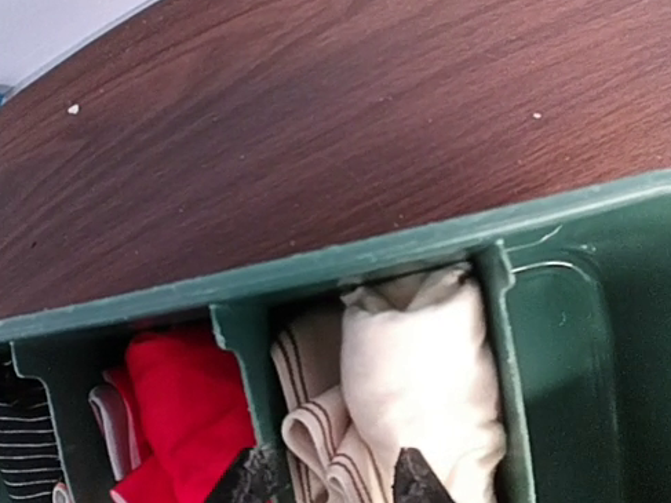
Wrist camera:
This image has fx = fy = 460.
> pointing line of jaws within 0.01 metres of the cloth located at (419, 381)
No
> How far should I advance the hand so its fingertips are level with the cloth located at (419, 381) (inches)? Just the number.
0.5
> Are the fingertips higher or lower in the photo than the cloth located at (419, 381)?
Lower
